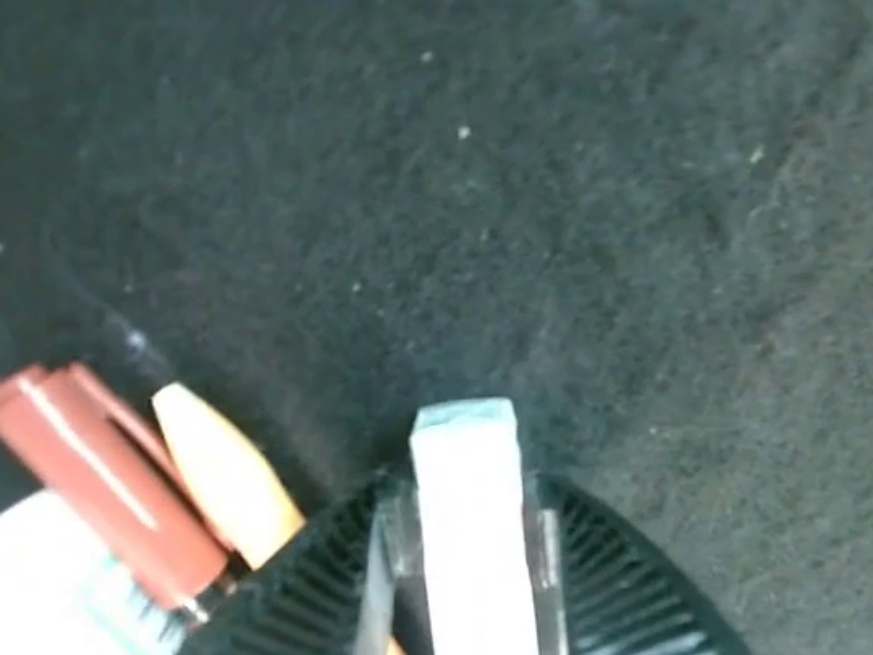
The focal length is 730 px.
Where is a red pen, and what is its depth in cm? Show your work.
Pixel: (62, 421)
Endpoints: (82, 518), (161, 444)
Span in the image = √((161 - 82)² + (518 - 444)²) = 108 px
Actual span ≈ 1.7 cm
Distance = focal length · actual span / span in the image = 730 · 1.7 / 108 = 11.5 cm
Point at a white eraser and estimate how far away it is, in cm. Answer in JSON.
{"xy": [482, 579], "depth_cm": 12.4}
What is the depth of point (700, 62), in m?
0.12
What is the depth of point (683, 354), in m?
0.13
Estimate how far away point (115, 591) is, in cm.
12.6
